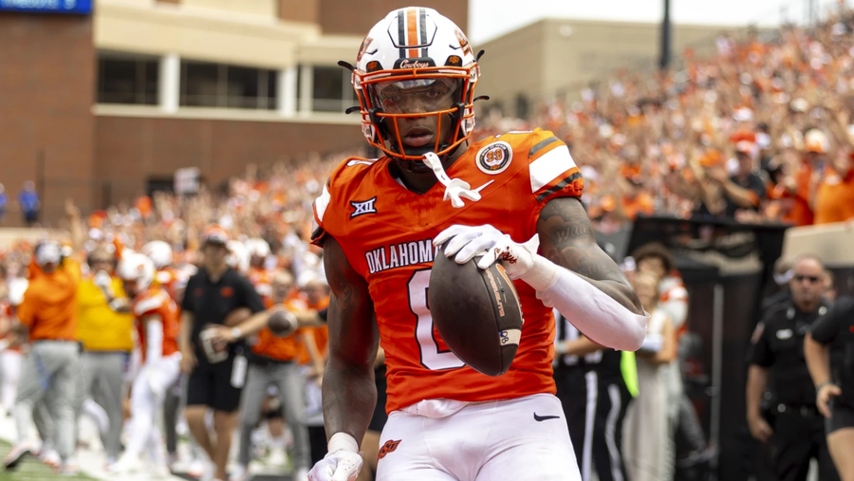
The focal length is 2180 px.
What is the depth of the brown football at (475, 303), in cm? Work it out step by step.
Endpoints: (476, 257), (476, 370)
Real size ≈ 25.5 cm
Size in pixels = 370 - 257 = 113 px
Distance = focal length · real size / size in pixels = 2180 · 25.5 / 113 = 491.9 cm
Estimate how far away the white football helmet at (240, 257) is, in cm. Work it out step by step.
Endpoints: (238, 240), (239, 272)
Real size ≈ 28.2 cm
Size in pixels = √((239 - 238)² + (272 - 240)²) = 32 px
Distance = focal length · real size / size in pixels = 2180 · 28.2 / 32 = 1921.1 cm
